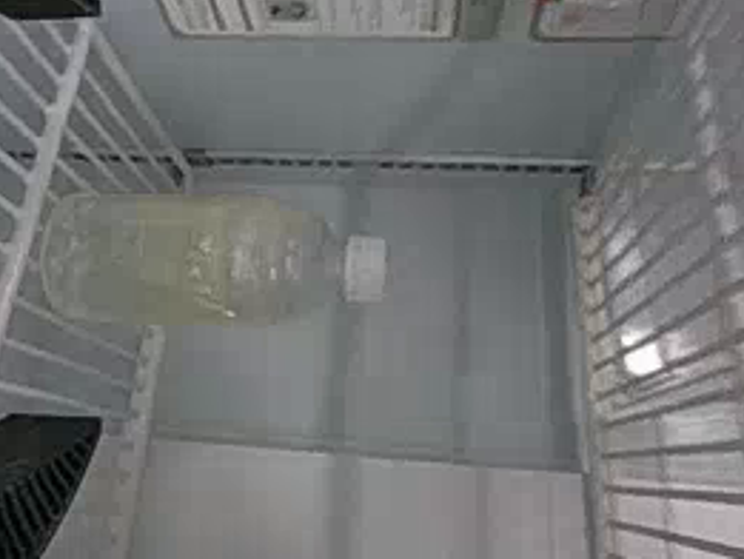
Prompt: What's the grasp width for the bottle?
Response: ~2.2 inches

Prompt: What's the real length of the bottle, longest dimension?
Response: ~6.0 inches

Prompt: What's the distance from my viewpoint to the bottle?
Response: ~10.4 inches

